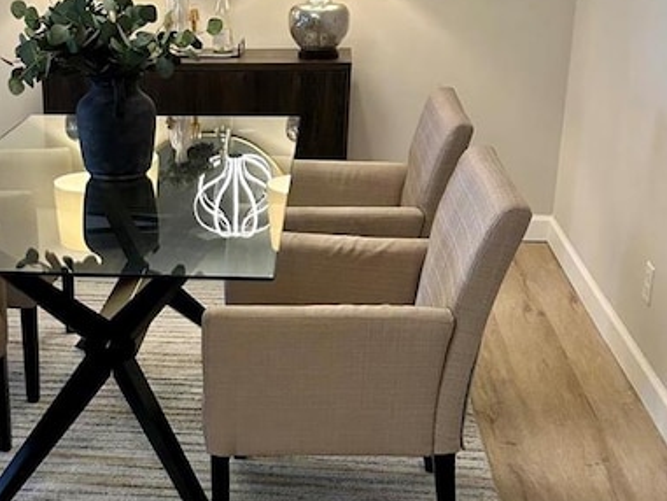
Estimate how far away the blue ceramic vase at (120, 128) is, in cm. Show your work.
Opposite edges: (116, 78), (116, 180)
True size ≈ 25.3 cm
Size in the image = 180 - 78 = 102 px
Focal length ≈ 1040 px
Distance from the camera = focal length * true size / size in the image = 1040 * 25.3 / 102 = 258.0 cm
